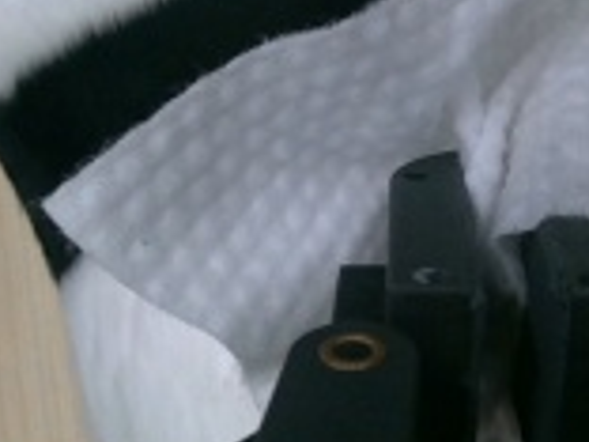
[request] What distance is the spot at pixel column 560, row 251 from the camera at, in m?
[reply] approx. 0.08 metres
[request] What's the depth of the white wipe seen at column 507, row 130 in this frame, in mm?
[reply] approx. 96 millimetres
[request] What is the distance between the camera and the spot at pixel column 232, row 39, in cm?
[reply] approx. 13 centimetres
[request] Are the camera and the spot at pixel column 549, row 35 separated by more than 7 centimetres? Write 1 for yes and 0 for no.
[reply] 1
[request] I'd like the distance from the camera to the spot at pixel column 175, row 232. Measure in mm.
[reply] approx. 99 millimetres
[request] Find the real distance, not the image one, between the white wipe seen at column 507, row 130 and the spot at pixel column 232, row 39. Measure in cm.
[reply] approx. 5 centimetres
